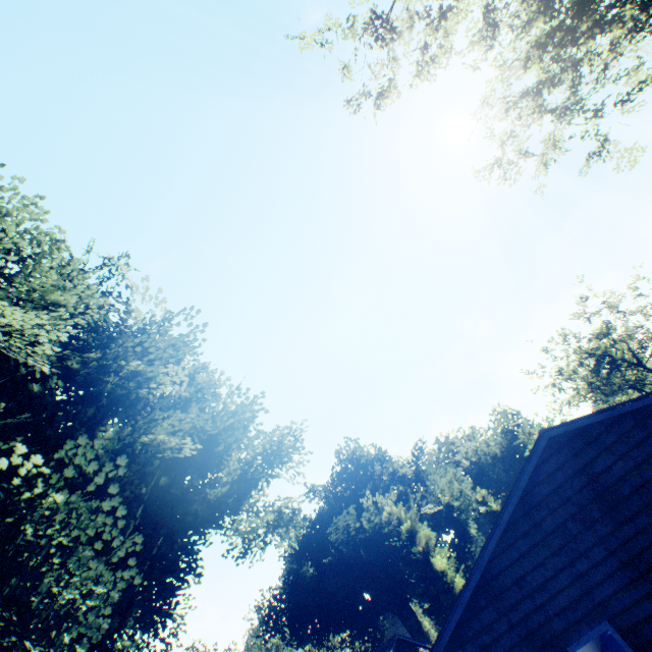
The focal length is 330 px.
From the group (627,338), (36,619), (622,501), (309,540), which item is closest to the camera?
(622,501)

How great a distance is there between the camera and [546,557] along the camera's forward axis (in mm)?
7672

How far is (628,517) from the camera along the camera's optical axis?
7.21 m

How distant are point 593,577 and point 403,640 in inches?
1123

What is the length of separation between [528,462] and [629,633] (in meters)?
3.35

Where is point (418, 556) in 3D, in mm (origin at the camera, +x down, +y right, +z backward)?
(21489, 8586, -30359)

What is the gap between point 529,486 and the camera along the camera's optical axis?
8.42 m

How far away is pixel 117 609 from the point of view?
694 inches

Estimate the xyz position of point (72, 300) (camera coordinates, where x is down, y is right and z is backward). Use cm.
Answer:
(-158, -1543, -1988)

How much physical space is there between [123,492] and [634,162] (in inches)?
1290

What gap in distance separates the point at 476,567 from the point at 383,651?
84.6ft

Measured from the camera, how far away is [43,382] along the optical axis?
753 inches

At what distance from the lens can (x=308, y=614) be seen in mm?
36906

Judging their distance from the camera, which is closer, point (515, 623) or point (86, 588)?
point (515, 623)

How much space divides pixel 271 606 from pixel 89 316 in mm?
36638

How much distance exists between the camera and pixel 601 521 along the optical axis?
7.42 m

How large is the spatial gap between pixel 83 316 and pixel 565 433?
2554 cm

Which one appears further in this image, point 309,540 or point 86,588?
point 309,540

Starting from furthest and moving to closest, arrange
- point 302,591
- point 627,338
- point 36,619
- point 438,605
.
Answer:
point 627,338 → point 302,591 → point 438,605 → point 36,619

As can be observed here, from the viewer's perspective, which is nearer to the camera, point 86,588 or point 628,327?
point 86,588

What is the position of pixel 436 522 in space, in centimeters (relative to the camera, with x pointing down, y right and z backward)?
(2636, 1486, -4381)

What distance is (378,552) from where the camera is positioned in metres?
37.7

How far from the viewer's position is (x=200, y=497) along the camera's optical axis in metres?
25.3
